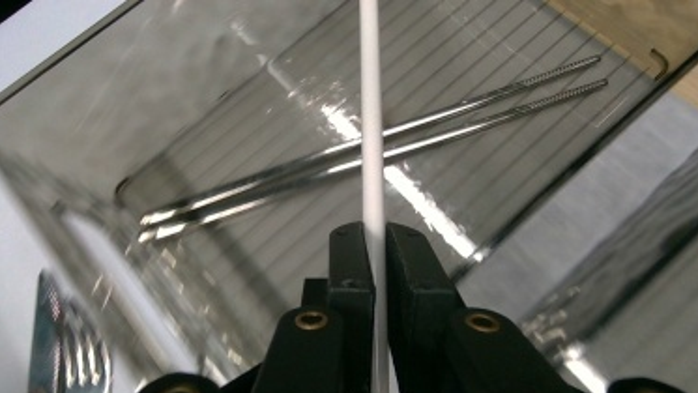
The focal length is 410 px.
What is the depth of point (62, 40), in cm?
25.0
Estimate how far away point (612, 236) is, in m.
0.181
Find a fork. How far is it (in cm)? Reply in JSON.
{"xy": [87, 356], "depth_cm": 19.5}
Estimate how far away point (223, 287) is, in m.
0.196
